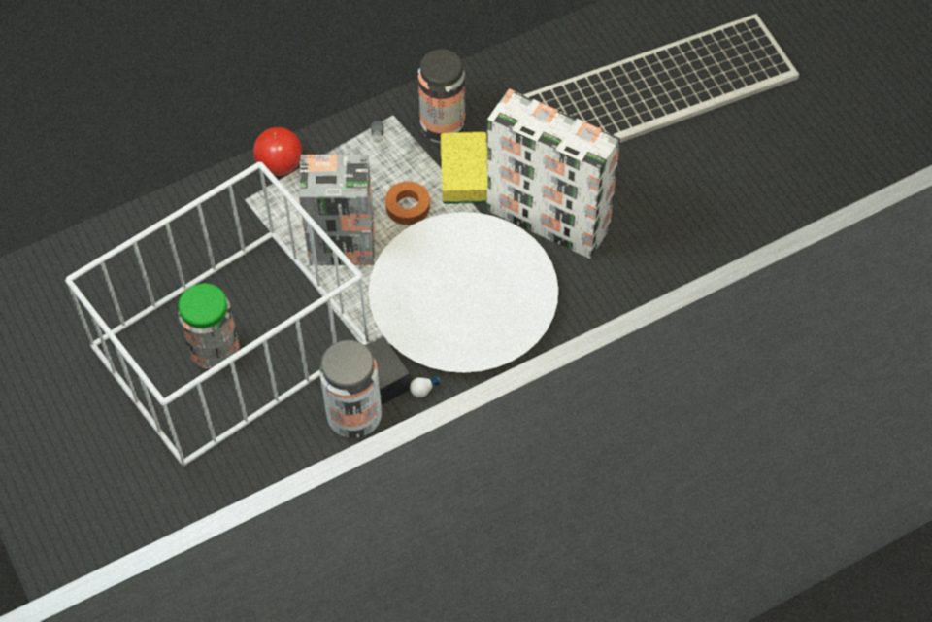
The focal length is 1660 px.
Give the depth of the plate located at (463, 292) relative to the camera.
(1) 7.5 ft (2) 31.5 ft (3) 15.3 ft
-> (1)
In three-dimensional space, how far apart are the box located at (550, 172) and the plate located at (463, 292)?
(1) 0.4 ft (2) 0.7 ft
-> (2)
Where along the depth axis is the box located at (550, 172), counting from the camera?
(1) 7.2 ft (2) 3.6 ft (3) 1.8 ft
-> (1)
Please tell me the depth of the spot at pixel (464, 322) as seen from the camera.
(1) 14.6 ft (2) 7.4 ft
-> (2)
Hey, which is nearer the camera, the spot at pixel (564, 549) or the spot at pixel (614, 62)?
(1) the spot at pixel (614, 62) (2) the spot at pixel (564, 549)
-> (2)
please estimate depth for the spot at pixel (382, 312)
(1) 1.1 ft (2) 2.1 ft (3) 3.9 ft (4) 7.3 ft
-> (4)
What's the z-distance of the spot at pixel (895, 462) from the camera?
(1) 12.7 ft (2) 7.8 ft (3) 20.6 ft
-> (2)
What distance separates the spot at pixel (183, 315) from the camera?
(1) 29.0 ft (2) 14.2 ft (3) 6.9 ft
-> (3)
